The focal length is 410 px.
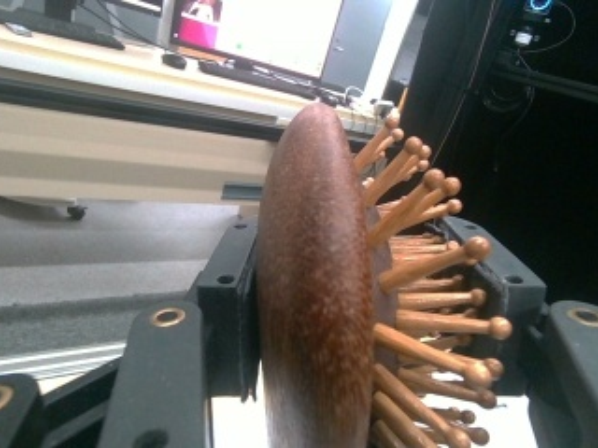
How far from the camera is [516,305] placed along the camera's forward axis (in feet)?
0.263

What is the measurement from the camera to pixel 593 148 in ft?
3.549

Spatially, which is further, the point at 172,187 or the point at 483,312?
the point at 172,187

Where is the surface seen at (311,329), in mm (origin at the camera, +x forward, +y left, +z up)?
(65, -2, -17)

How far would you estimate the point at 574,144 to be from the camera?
113.1 centimetres

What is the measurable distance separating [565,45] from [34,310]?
1.756 meters

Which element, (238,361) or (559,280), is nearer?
(238,361)

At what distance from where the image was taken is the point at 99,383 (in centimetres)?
7.1

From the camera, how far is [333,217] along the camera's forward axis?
0.070 metres

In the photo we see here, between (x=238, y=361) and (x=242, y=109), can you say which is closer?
(x=238, y=361)

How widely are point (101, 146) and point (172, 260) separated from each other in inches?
23.19

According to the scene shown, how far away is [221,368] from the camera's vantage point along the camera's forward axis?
3.29 inches

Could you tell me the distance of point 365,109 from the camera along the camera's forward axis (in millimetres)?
1643

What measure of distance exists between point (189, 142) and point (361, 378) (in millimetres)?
1330

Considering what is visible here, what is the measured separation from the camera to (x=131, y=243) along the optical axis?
168.2 centimetres

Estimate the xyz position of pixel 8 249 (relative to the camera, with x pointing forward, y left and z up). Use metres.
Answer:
(1.449, 1.022, -0.089)

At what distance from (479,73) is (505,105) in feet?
0.479

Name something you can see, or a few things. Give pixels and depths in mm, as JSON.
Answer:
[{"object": "brush", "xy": [326, 288], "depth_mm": 65}]
